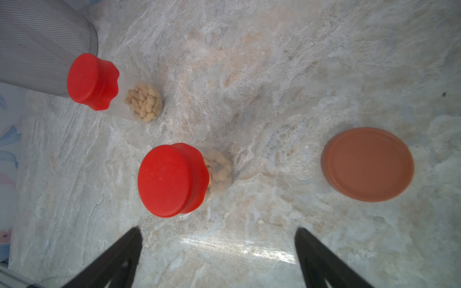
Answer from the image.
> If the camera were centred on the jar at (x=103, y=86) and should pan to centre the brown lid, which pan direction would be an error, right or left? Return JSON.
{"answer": "left"}
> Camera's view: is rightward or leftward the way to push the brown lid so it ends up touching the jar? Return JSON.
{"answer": "leftward"}
